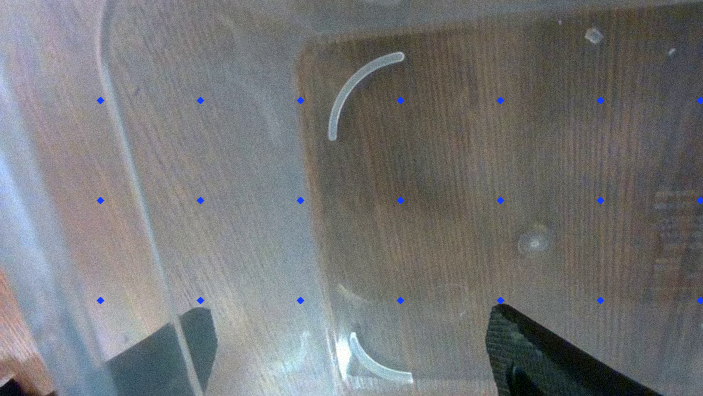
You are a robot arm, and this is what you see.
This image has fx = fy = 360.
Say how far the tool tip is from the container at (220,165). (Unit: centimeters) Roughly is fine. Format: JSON {"estimate_cm": 9}
